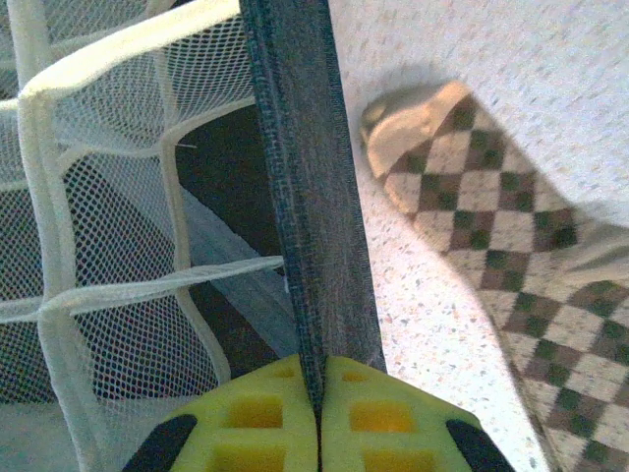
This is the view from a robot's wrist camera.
**Question:** What's the depth to the spot at (246, 426)?
(a) 3.4 cm
(b) 7.1 cm
**Answer:** (b)

**Question:** What's the depth to the spot at (573, 148)?
(a) 48.2 cm
(b) 24.0 cm
**Answer:** (b)

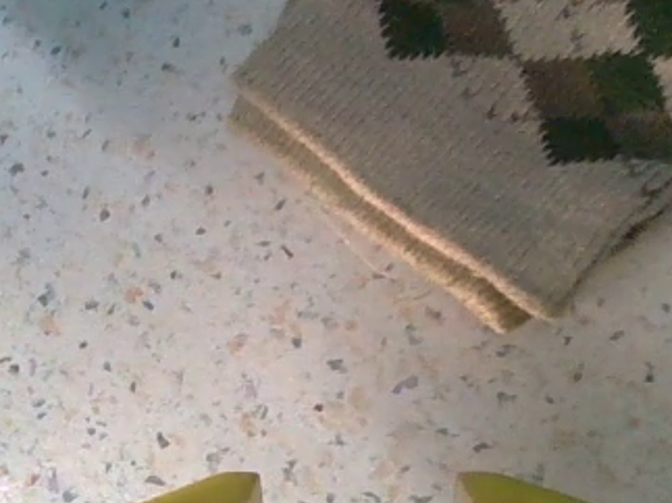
**Question:** What's the depth to the spot at (165, 271)?
(a) 16.6 cm
(b) 30.8 cm
**Answer:** (a)

**Question:** What's the depth to the spot at (67, 44)?
(a) 18.0 cm
(b) 46.2 cm
(c) 28.8 cm
**Answer:** (a)

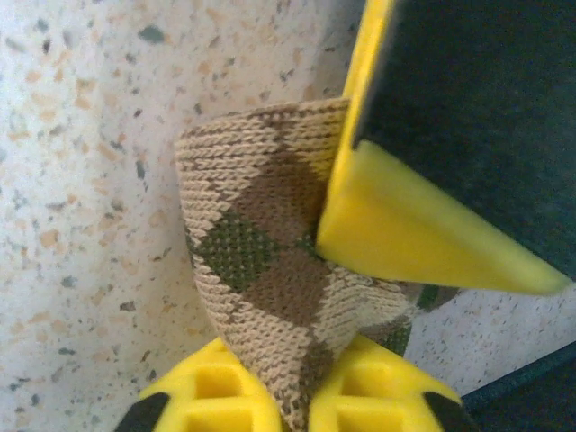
**Question:** What's the depth to the spot at (60, 286)?
(a) 15.6 cm
(b) 7.7 cm
(c) 3.8 cm
**Answer:** (b)

**Question:** What's the depth to the spot at (125, 243)?
(a) 17.8 cm
(b) 8.2 cm
(c) 38.9 cm
(d) 3.7 cm
**Answer:** (b)

